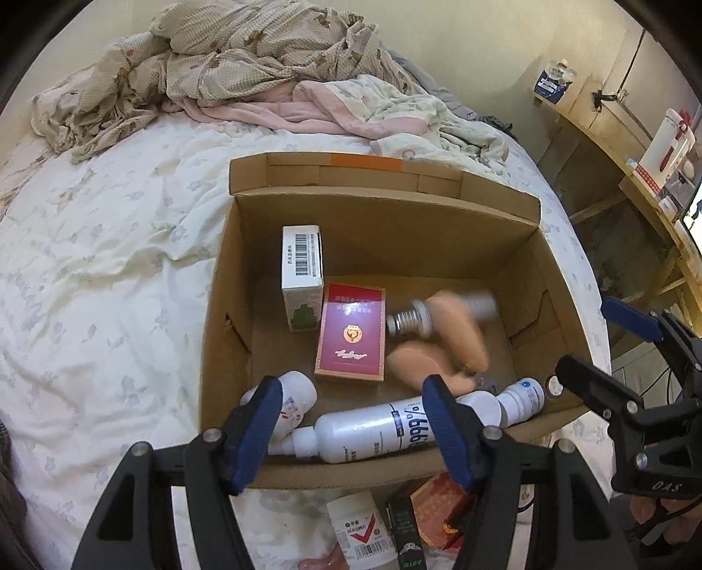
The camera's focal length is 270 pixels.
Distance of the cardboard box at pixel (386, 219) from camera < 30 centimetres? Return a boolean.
True
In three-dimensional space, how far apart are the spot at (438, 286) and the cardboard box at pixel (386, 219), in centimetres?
10.7 centimetres.
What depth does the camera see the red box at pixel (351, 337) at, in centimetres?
21.0 centimetres.
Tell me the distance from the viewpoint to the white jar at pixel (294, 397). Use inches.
6.6 inches.
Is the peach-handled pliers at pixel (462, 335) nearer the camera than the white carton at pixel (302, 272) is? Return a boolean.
False
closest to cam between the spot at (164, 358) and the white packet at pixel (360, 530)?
The white packet at pixel (360, 530).
